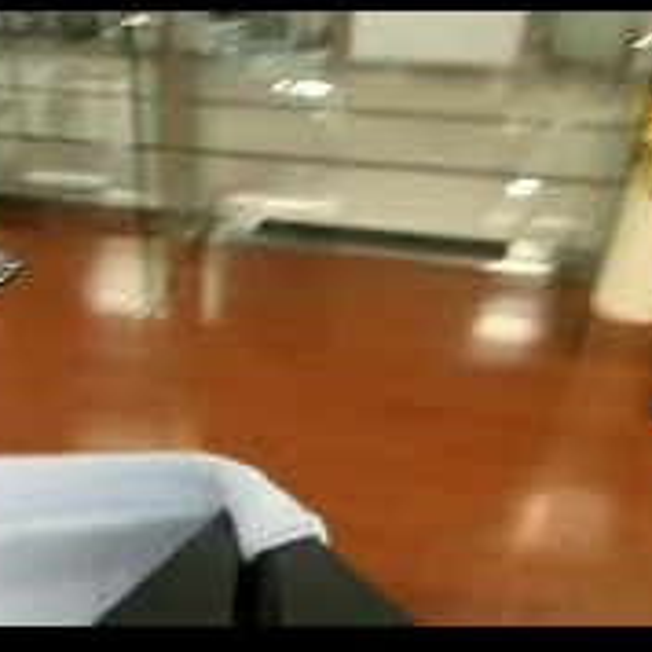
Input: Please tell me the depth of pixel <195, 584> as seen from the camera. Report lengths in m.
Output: about 0.145 metres
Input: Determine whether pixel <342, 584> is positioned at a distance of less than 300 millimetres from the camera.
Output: yep
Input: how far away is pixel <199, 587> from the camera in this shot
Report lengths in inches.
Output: about 5.6 inches
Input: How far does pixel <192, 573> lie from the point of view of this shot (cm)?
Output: about 15.1 centimetres
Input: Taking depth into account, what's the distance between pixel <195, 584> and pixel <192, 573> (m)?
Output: about 0.006 metres
